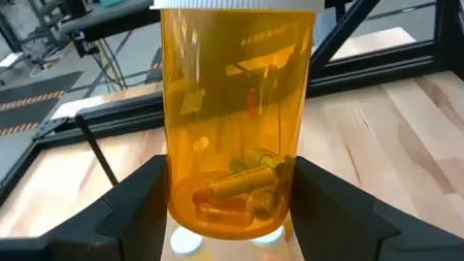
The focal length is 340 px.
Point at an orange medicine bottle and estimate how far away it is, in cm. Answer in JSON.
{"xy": [238, 109], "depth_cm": 8.2}
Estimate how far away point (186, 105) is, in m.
0.086
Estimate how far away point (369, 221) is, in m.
0.064
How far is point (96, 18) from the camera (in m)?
0.843
